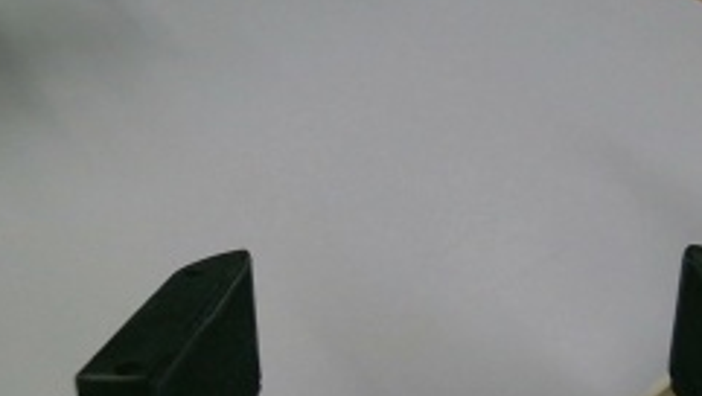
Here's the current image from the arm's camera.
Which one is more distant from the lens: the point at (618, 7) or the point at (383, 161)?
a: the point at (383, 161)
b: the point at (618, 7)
b: the point at (618, 7)
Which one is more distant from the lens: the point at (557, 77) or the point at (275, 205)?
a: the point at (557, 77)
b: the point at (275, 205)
a: the point at (557, 77)
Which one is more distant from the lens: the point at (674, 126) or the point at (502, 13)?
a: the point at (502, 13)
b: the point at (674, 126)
a: the point at (502, 13)
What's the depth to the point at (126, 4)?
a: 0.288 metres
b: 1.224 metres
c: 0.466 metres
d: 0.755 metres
c: 0.466 metres
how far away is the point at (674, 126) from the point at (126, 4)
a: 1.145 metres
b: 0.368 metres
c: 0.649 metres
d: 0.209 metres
b: 0.368 metres
